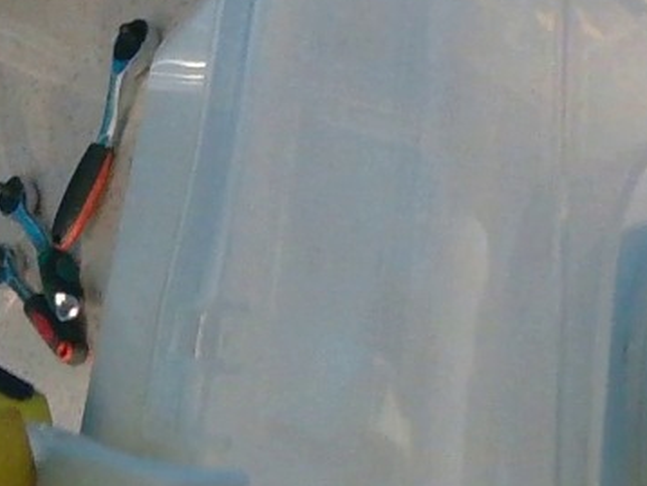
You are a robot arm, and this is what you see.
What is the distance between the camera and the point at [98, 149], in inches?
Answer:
Its depth is about 17.0 inches.
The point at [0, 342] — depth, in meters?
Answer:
Maybe 0.481 meters.
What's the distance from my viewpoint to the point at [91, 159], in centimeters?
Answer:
I'd say 43.0 centimeters.
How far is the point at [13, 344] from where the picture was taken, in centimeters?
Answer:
That's 46.9 centimeters.
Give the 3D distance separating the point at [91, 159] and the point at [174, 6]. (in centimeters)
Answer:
I get 11.0 centimeters.
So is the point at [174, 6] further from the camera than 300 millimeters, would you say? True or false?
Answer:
true
